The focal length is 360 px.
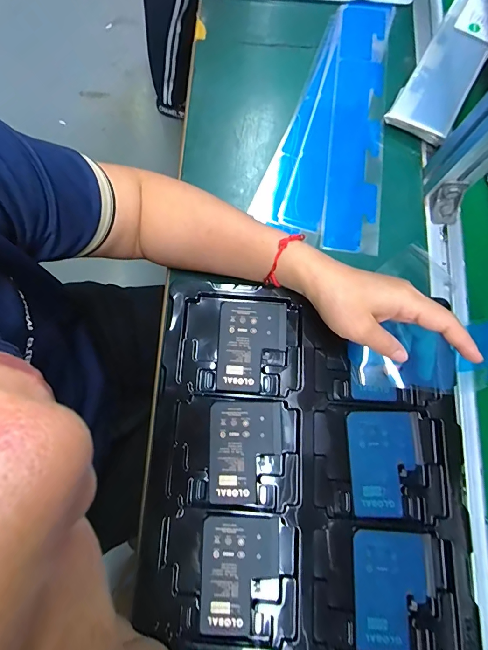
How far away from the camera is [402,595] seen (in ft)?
1.039

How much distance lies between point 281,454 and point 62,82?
1.583 metres

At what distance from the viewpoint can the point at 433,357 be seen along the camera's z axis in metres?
0.334

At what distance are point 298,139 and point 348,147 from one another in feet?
0.208

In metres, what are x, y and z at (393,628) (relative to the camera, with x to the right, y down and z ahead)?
(0.122, 0.250, 0.310)

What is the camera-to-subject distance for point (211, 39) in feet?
1.589

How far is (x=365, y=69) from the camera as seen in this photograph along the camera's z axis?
485mm

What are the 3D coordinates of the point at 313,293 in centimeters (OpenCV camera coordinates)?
(6.0, -2.8, 31.8)

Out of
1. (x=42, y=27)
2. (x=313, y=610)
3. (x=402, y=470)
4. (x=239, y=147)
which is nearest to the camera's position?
(x=313, y=610)

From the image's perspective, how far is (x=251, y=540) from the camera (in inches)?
12.63

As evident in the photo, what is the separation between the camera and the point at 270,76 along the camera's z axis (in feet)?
1.575

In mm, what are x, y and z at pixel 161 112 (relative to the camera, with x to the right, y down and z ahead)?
(-294, -751, 1247)

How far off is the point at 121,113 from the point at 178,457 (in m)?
1.373

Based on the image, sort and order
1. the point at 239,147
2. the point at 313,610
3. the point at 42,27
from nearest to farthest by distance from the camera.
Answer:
the point at 313,610, the point at 239,147, the point at 42,27

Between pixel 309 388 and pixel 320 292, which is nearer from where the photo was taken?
pixel 320 292

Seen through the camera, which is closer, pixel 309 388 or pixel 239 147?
pixel 309 388

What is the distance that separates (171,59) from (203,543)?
4.056 feet

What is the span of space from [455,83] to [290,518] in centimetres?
53.6

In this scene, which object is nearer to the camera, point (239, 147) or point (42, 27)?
point (239, 147)

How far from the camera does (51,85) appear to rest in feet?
4.253

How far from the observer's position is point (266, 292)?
14.68 inches

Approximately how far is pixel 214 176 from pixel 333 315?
244mm

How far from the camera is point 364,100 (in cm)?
47.6
